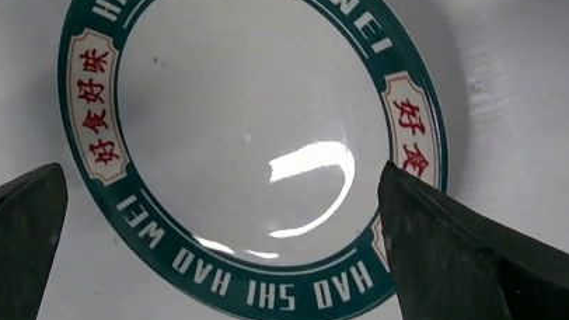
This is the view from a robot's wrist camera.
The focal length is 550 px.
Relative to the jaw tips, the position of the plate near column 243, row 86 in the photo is higher.
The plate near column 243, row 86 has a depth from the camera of 26 centimetres.
